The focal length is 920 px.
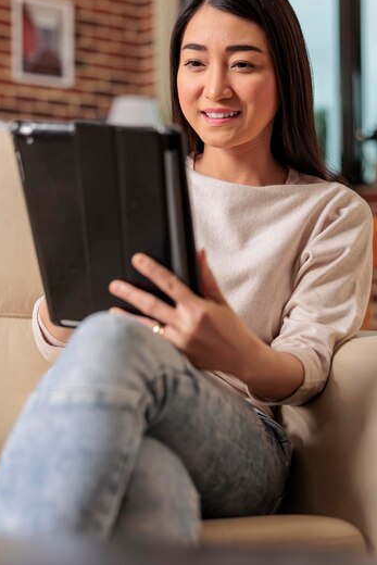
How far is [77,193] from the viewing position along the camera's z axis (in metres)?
1.06

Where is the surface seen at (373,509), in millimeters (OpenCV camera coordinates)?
(223, 274, 1105)

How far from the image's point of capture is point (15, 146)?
1109 mm

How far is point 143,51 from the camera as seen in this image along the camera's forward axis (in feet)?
17.5

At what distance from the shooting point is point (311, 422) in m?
1.25

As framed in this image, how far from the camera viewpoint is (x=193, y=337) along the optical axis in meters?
1.02

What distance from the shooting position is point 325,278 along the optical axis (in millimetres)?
1303

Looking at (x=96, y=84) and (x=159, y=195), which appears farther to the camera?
(x=96, y=84)

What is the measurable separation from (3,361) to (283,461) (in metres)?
0.57

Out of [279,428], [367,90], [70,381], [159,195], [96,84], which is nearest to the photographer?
[70,381]

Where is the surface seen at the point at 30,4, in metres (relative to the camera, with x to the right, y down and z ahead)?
(-0.84, -1.48, 4.88)

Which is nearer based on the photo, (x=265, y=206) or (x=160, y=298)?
(x=160, y=298)

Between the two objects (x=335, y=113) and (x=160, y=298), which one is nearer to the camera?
(x=160, y=298)

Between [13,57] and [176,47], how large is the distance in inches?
140

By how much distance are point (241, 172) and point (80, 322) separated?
1.41 feet

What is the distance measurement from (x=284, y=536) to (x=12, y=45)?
165 inches

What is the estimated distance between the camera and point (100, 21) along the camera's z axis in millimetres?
5198

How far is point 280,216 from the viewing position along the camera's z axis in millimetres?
1391

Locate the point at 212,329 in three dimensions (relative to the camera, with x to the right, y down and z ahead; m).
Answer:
(0.03, 0.05, 1.03)

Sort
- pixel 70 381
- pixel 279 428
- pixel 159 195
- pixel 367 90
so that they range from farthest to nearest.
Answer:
pixel 367 90
pixel 279 428
pixel 159 195
pixel 70 381

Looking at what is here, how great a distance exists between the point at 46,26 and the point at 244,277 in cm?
393

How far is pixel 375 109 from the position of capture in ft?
14.0

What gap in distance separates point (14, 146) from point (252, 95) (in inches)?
16.0
